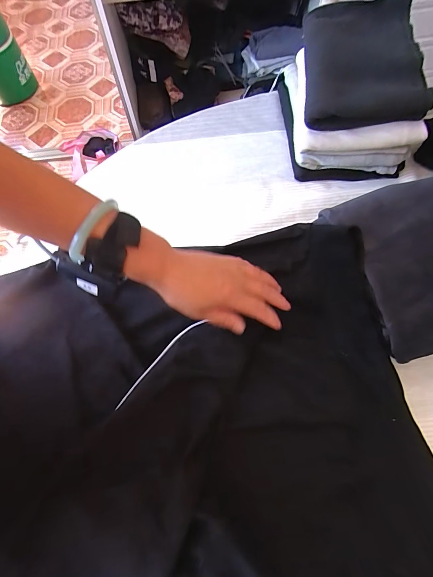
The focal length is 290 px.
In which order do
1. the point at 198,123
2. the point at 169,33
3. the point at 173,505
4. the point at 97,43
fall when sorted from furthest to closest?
the point at 97,43 > the point at 169,33 > the point at 198,123 > the point at 173,505

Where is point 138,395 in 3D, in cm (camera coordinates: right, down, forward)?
(-8.7, 11.9, 32.2)

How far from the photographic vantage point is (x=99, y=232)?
0.848ft

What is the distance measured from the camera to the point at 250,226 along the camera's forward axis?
1.421ft

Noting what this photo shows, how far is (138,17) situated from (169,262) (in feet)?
4.17

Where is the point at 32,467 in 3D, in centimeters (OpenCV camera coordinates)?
(-20.4, 19.8, 31.5)

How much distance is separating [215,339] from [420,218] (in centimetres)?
26.2

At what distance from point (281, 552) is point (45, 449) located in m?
0.26

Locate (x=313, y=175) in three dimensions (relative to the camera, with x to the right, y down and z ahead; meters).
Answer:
(0.148, -0.174, 0.460)

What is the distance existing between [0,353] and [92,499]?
0.21 meters

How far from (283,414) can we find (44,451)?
0.884 ft

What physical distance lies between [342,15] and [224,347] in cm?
49.6

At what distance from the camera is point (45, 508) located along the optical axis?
303mm

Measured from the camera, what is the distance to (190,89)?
1.39 m

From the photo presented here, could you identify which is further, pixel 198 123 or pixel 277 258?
pixel 198 123

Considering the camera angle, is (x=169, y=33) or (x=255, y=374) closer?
(x=255, y=374)

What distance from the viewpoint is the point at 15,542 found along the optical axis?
29.3cm

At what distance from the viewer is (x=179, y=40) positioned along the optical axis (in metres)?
1.19

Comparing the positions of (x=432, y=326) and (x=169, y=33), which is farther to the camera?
(x=169, y=33)

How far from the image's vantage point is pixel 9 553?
11.38 inches

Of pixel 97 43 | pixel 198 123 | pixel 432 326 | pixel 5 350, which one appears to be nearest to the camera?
pixel 432 326

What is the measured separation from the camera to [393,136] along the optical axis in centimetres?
40.1

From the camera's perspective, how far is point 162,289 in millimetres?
294
